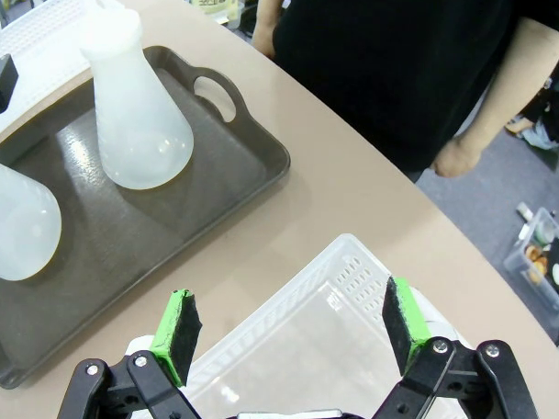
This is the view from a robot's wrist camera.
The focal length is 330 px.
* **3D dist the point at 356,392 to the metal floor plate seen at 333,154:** Not visible.
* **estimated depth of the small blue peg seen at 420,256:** Not in view.
* **pixel of the tray:** 257,162
